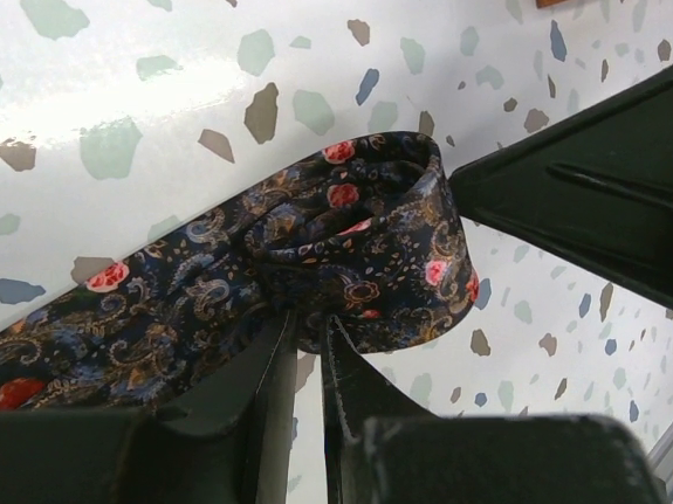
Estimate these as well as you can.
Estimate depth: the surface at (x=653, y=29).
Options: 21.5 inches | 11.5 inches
11.5 inches

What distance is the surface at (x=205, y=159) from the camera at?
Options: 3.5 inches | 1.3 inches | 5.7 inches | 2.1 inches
5.7 inches

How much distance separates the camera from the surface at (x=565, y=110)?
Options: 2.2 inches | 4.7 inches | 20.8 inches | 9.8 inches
9.8 inches

